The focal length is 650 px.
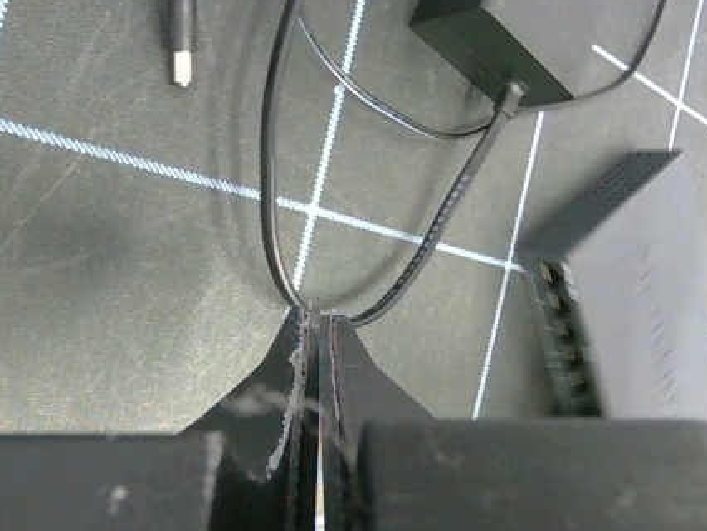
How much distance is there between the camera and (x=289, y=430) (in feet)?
0.262

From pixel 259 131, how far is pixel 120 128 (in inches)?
1.73

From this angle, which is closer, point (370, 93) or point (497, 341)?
point (370, 93)

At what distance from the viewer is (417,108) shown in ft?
0.792

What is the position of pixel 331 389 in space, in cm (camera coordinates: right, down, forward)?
(-0.3, 1.8, 9.8)

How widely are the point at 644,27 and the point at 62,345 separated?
30.2cm

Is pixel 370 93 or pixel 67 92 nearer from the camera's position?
pixel 67 92

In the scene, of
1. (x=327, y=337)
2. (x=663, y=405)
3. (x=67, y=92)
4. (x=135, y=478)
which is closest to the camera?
(x=135, y=478)

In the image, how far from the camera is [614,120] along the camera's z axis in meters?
0.316

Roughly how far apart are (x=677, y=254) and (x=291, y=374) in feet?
0.924

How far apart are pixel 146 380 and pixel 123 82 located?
0.283ft

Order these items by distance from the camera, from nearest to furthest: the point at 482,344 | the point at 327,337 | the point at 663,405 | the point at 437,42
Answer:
the point at 327,337 < the point at 437,42 < the point at 482,344 < the point at 663,405

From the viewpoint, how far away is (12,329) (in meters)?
0.168

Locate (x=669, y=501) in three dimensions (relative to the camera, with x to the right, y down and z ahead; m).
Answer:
(0.016, 0.012, 0.033)

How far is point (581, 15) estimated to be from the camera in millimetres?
232

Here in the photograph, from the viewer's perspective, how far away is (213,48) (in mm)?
191

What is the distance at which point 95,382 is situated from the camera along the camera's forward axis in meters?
0.183

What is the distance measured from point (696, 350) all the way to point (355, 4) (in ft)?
0.883

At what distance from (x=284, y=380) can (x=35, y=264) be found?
102 mm

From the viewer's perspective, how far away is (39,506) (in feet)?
0.103

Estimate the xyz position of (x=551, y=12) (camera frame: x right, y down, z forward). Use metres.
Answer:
(0.068, -0.087, 0.223)

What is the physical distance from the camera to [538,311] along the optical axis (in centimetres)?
29.7

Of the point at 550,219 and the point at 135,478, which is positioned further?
the point at 550,219
